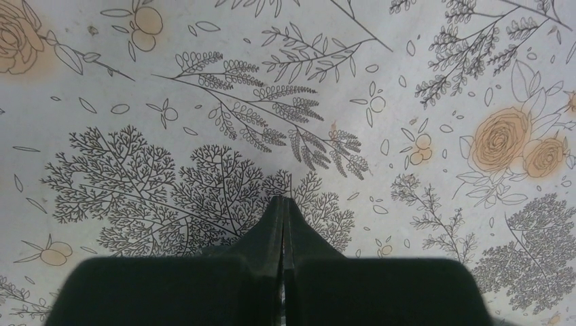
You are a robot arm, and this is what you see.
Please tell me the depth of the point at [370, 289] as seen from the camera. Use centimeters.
3.1 cm, roughly.

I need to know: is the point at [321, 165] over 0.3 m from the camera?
No

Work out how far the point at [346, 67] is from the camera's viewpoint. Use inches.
It's 5.3 in away.

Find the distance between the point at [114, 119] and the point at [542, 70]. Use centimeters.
I'd say 21.6 cm.

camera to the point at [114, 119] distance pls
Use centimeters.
Around 12.2 cm.

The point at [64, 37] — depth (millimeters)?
Maybe 108 mm.

